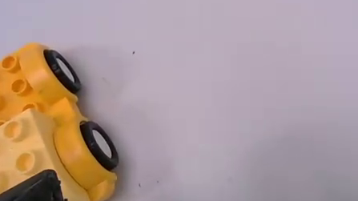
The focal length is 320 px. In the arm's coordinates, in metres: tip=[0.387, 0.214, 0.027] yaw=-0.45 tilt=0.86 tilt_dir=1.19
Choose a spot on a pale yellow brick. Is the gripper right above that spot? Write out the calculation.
Pale yellow brick: at (8, 151)
Where the gripper would land: (226, 194)
Offset right in the picture ≈ -0.090 m
Offset up in the picture ≈ 0.016 m
Picture right, in the arm's axes = (cos(yaw), sin(yaw)) = (cos(-0.45), sin(-0.45)) = (0.900, -0.435)
Picture up, in the arm's axes = (-sin(yaw), cos(yaw)) = (0.435, 0.900)
Move = offset right × picture right + offset up × picture up = -0.090 × (0.900, -0.435) + 0.016 × (0.435, 0.900) = (-0.074, 0.054) m
Goal = tip + move = (0.387, 0.214) + (-0.074, 0.054) = (0.313, 0.268) m
Length of the move = √((-0.074)² + 0.054²) = 0.092 m
Lined up (within 0.02 m)? 0.092 ≥ 0.02, so no
